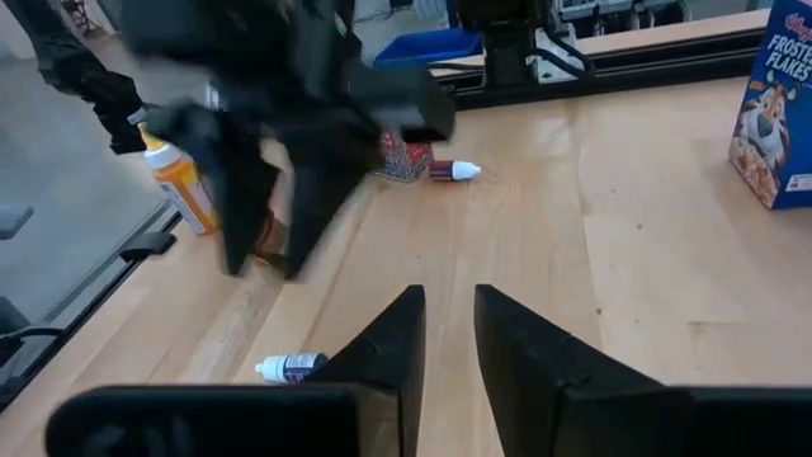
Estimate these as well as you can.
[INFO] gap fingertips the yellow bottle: 367 mm.
